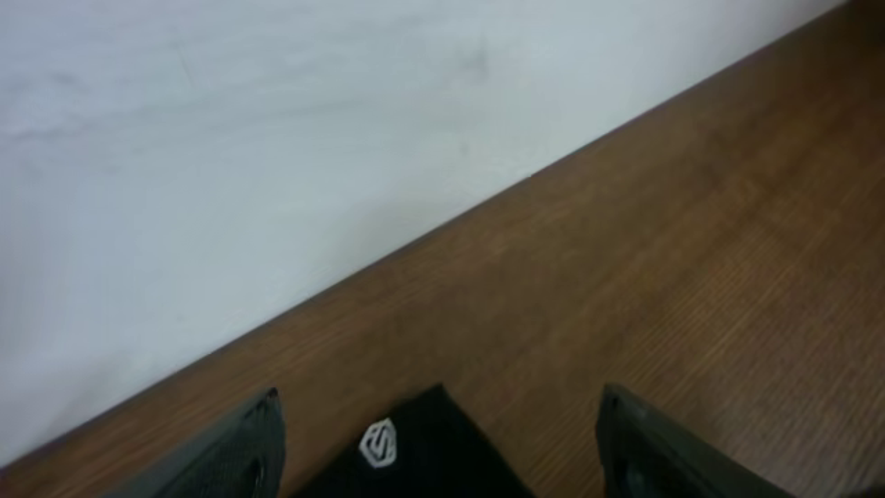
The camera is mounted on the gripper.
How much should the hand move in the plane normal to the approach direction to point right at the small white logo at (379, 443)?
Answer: Left by 27 mm; down by 84 mm.
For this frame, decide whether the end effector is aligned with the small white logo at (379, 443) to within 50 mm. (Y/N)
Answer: N.
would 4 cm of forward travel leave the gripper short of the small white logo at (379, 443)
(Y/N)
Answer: Y.
